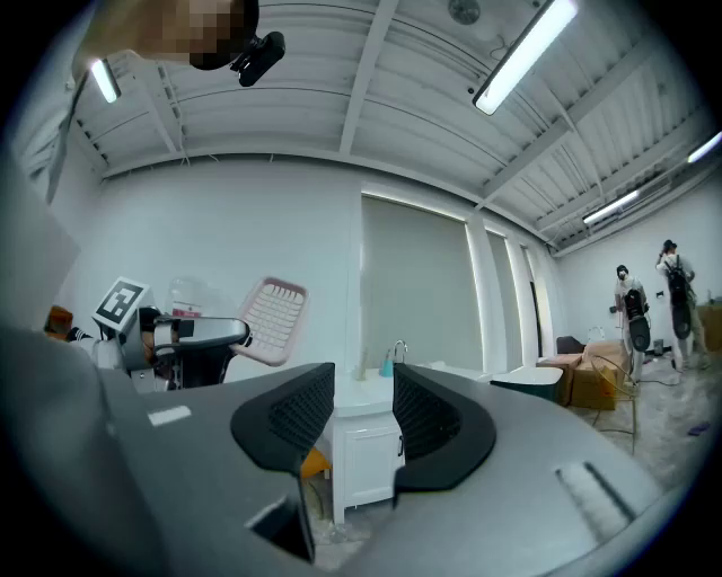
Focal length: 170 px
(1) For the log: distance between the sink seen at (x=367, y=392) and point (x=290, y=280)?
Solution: ~2.9 ft
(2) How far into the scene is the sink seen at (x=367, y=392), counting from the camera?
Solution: ~2.6 ft
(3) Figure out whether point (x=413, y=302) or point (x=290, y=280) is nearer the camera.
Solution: point (x=290, y=280)
